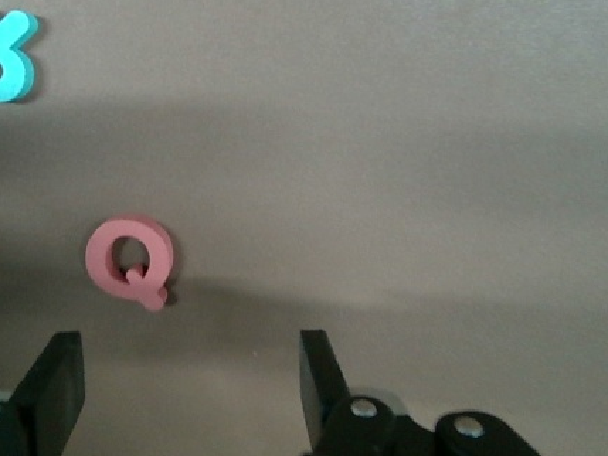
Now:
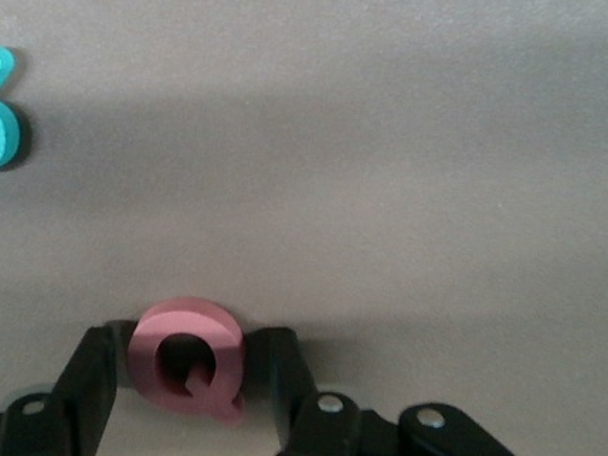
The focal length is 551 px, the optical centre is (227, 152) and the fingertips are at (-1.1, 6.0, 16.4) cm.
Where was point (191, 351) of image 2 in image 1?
[133, 251]
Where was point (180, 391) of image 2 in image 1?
[121, 279]
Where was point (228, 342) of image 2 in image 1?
[162, 248]
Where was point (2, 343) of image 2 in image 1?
out of view
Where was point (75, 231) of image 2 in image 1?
[64, 156]
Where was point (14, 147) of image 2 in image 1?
[29, 87]
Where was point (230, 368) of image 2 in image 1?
[160, 268]
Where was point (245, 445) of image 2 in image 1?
[165, 324]
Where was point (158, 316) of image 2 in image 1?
[113, 222]
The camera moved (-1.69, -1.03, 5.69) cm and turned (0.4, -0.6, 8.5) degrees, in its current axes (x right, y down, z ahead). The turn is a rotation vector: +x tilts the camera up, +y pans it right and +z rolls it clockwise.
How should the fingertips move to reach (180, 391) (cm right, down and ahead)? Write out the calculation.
Match in image 1: (121, 279)
Lens distortion: small
With the camera's turn undone = (121, 279) rotated by (-0.4, 0.6, -8.5) degrees = (147, 297)
Parallax in y = 297 - 391 = -94 px
Pixels from centre = 297 - 152 = 145 px
Depth = (focal length * move down - pixels from centre * move ahead) / parallax = (551 * (-1.03) - 145 * 5.69) / (-94) = (-567.53 - 825.05) / (-94) = -1392.58 / (-94) = 14.8 cm
Right of the camera = (x - centre x) * depth / focal length = (180 - 227) * 14.8 / 551 = -1.3 cm
Down from the camera = (y - centre y) * depth / focal length = (391 - 152) * 14.8 / 551 = 6.4 cm
Offset = (right, down, depth) - fingertips = (-1.3, 6.4, 14.8) - (-1.1, 6.0, 16.4) = (-0.2, 0.4, -1.6) cm
Would the fingertips close on that exact spot? yes
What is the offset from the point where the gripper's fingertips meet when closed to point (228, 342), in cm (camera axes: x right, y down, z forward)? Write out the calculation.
Match in image 1: (162, 248)
Lens distortion: small
With the camera's turn undone = (162, 248) rotated by (-0.4, 0.6, -8.5) degrees = (183, 260)
Parallax in y = 260 - 342 = -82 px
Pixels from centre = 260 - 152 = 108 px
Depth = (focal length * move down - pixels from centre * move ahead) / parallax = (551 * (-1.03) - 108 * 5.69) / (-82) = (-567.53 - 614.52) / (-82) = -1182.05 / (-82) = 14.4 cm
Right of the camera = (x - centre x) * depth / focal length = (228 - 227) * 14.4 / 551 = 0.0 cm
Down from the camera = (y - centre y) * depth / focal length = (342 - 152) * 14.4 / 551 = 5.0 cm
Offset = (right, down, depth) - fingertips = (0.0, 5.0, 14.4) - (-1.1, 6.0, 16.4) = (1.1, -1.0, -2.0) cm
Would the fingertips close on that exact spot? maybe
